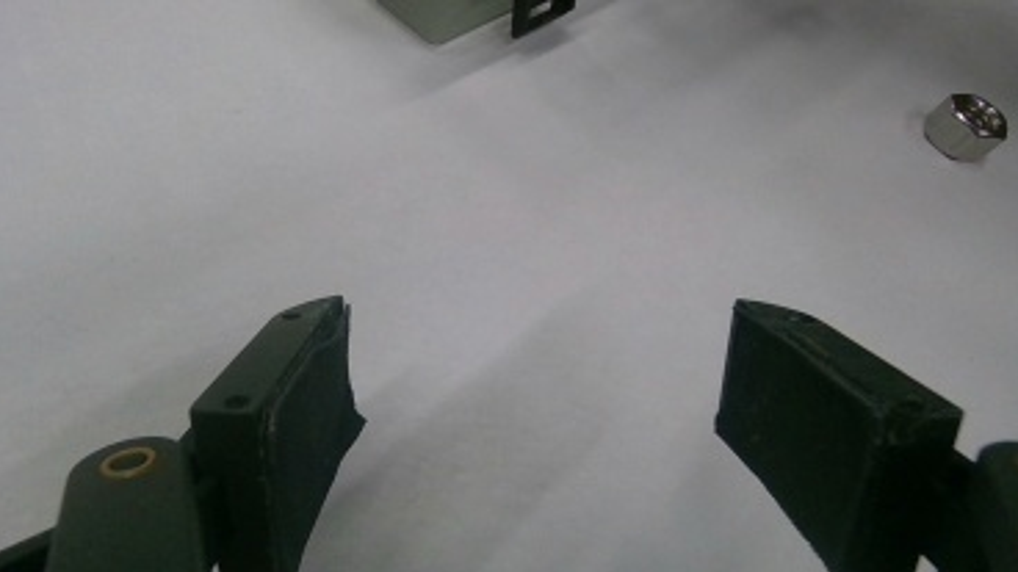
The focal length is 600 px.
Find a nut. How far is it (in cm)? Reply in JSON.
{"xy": [966, 128], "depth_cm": 20.1}
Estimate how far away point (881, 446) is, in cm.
6.5
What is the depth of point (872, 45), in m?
0.235
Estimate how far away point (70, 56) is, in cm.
15.2
